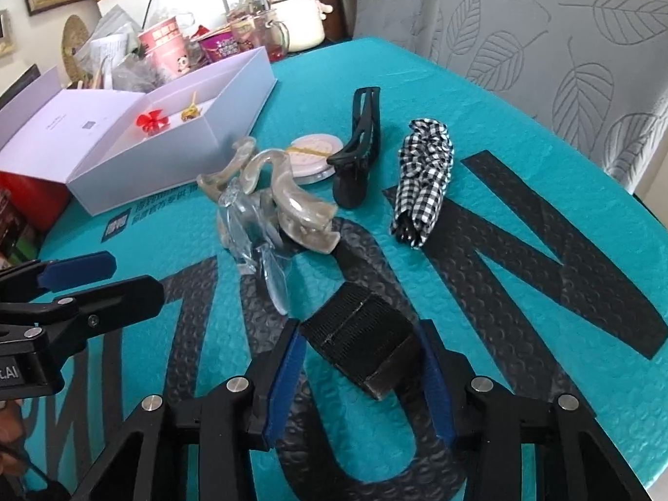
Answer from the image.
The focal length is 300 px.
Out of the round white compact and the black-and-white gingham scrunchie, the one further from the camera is the round white compact.
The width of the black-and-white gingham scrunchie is twenty-nine millimetres.
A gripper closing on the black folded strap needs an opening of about thirty-eight millimetres.
